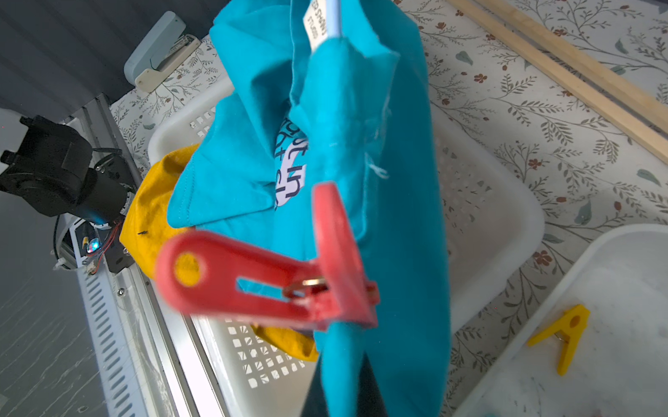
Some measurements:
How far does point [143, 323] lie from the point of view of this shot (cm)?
About 36.5 cm.
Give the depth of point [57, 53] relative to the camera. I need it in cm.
About 52.7 cm.
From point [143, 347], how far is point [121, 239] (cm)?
About 14.7 cm.
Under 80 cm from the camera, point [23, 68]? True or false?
True.
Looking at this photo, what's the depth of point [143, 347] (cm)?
About 35.4 cm.
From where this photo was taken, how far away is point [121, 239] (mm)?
About 283 mm.
